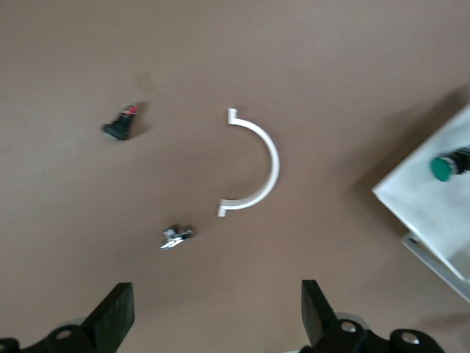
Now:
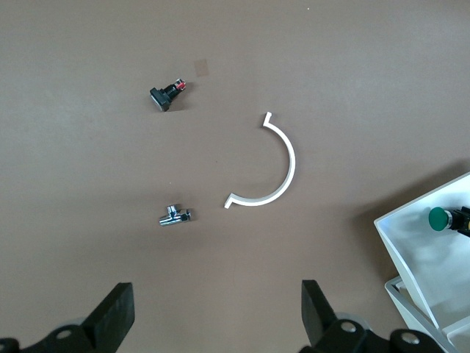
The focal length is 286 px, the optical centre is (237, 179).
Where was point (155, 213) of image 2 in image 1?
[155, 240]
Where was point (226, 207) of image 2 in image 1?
[222, 216]
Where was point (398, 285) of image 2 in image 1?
[415, 239]
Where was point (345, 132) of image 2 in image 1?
[320, 101]
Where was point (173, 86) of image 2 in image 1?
[124, 114]
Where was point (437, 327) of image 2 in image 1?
[461, 278]
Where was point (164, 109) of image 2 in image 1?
[124, 140]
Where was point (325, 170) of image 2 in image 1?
[310, 147]
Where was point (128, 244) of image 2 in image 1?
[141, 275]
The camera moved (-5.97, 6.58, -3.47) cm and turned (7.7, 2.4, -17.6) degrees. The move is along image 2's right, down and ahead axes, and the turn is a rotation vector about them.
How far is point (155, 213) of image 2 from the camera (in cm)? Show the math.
In image 1: (155, 240)
Lens distortion: small
Without the rotation = (155, 240) rotated by (-7.7, -2.4, 17.6) degrees = (118, 251)
Parallax in y = 251 - 213 = 38 px
Pixels from centre = 251 - 179 = 72 px
Depth = (focal length * move down - pixels from centre * move ahead) / parallax = (286 * 6.58 - 72 * (-3.47)) / 38 = (1881.88 - (-249.84)) / 38 = 2131.72 / 38 = 56.1 cm
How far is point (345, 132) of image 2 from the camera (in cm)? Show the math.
In image 1: (320, 101)
Lens distortion: small
Without the rotation = (320, 101) rotated by (-7.7, -2.4, 17.6) degrees = (319, 167)
Parallax in y = 167 - 132 = 35 px
Pixels from centre = 167 - 179 = -12 px
Depth = (focal length * move down - pixels from centre * move ahead) / parallax = (286 * 6.58 - (-12) * (-3.47)) / 35 = (1881.88 - 41.64) / 35 = 1840.24 / 35 = 52.6 cm
